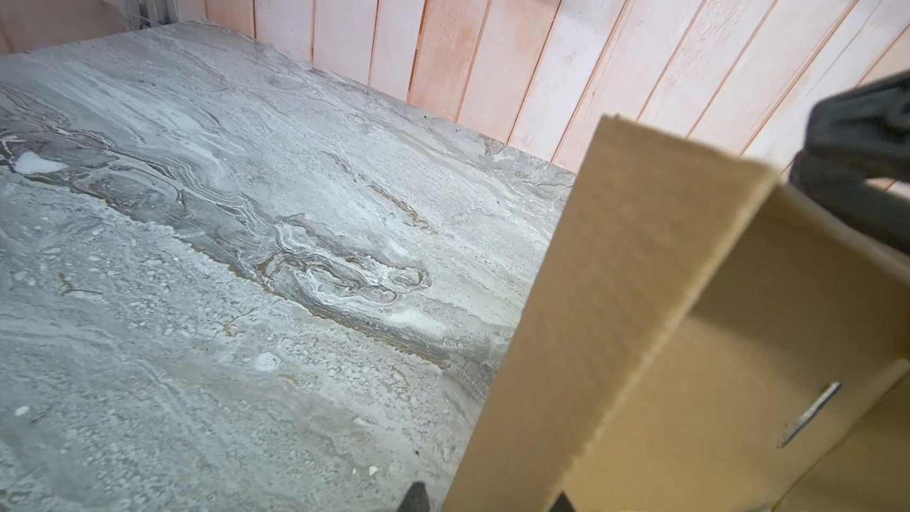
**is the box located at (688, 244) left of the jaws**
no

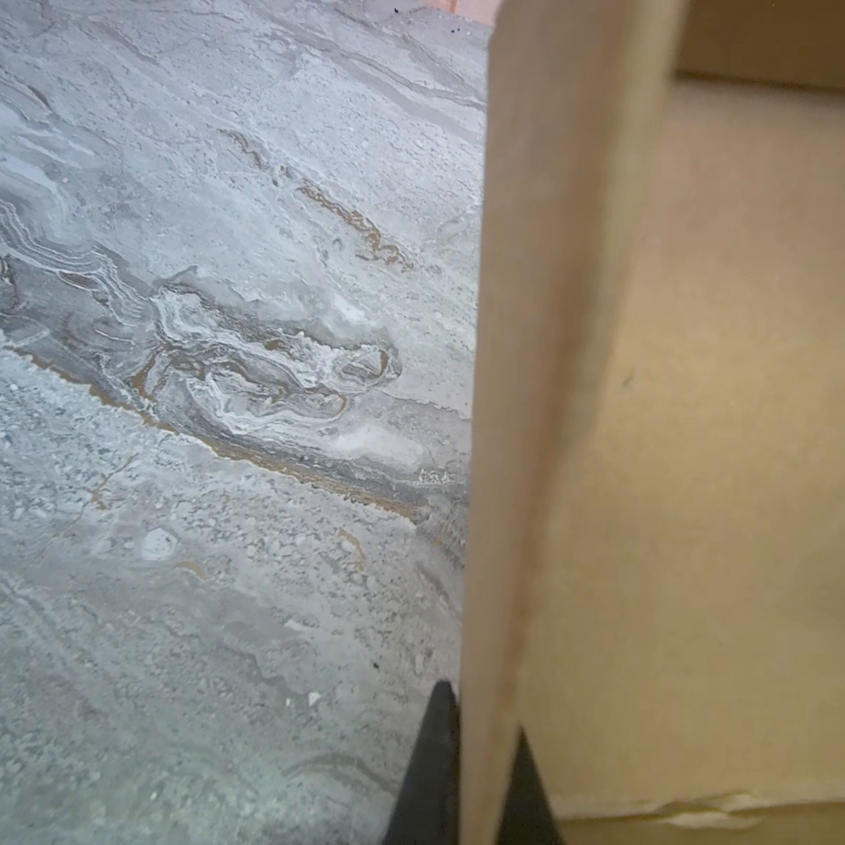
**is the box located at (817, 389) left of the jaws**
no

